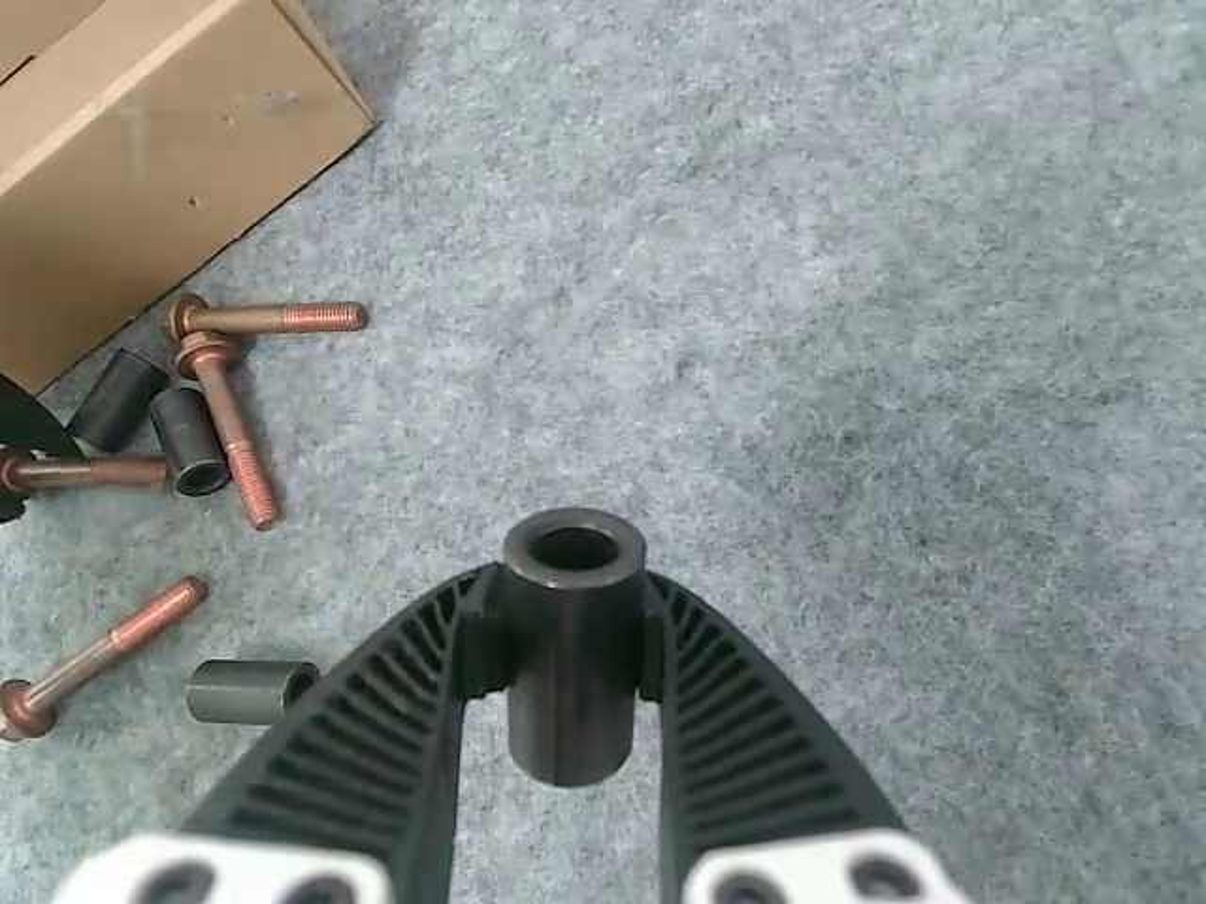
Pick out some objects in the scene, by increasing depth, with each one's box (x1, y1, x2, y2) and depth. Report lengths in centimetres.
copper bolt: [0, 576, 207, 742]; 26.4 cm
cardboard box: [0, 0, 371, 392]; 27.3 cm
copper bolt: [0, 448, 168, 495]; 28.8 cm
copper bolt: [175, 330, 281, 531]; 29.1 cm
copper bolt: [164, 292, 367, 343]; 29.9 cm

